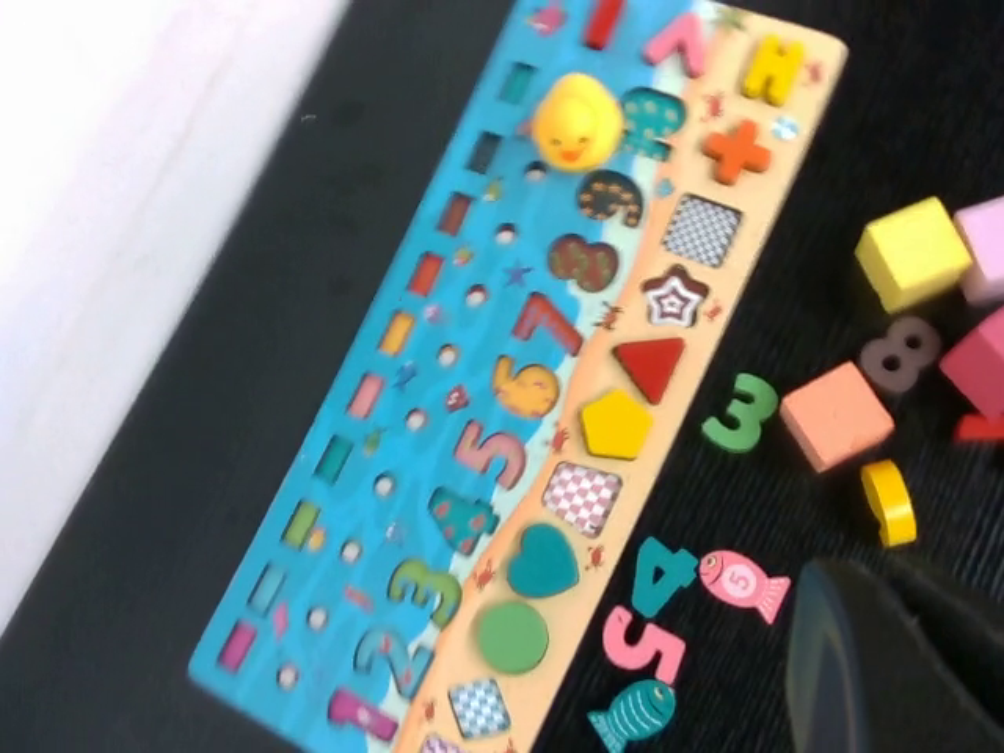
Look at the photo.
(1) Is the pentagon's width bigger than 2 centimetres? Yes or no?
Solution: Yes.
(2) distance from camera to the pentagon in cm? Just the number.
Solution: 47.9
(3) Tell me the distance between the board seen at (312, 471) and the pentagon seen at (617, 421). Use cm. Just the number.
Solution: 16.6
